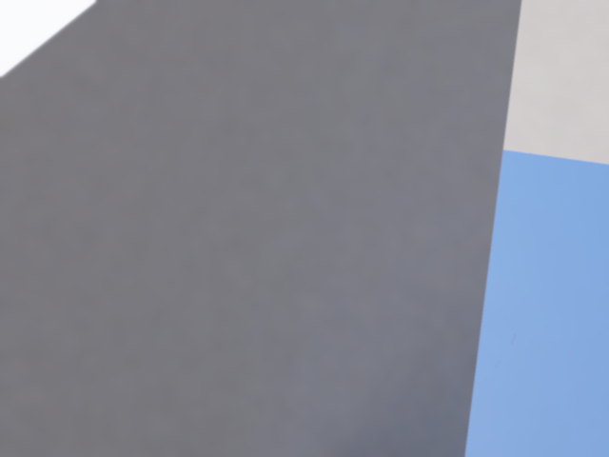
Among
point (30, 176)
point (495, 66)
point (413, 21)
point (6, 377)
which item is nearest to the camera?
point (30, 176)

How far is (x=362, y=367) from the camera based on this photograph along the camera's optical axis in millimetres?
672

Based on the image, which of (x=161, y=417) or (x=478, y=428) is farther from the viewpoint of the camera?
(x=478, y=428)

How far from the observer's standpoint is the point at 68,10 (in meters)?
0.440

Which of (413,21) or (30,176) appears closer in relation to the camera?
(30,176)

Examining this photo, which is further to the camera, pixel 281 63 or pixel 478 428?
pixel 478 428

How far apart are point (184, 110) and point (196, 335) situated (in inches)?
3.44

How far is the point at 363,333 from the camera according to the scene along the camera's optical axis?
0.657 metres

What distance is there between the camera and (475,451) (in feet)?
3.151

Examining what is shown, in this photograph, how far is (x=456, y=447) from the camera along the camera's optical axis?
791mm

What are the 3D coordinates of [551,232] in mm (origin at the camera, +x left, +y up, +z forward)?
(-115, -2, 1034)

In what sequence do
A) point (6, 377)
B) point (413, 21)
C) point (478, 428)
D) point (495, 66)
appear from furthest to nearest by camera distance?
point (478, 428), point (495, 66), point (413, 21), point (6, 377)

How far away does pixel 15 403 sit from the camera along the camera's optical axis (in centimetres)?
50.7

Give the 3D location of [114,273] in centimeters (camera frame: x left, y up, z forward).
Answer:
(4.4, -1.0, 51.1)

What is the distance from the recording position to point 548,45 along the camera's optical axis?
2249 mm

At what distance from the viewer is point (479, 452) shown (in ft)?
3.150

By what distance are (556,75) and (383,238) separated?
5.309 feet

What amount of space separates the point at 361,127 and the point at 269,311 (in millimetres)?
57

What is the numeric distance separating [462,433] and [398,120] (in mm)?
222

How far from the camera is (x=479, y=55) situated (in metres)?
0.613

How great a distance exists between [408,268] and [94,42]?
227 mm

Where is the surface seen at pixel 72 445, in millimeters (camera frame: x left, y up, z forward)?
(56, -53, 542)

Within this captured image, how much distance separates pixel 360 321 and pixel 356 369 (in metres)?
0.024
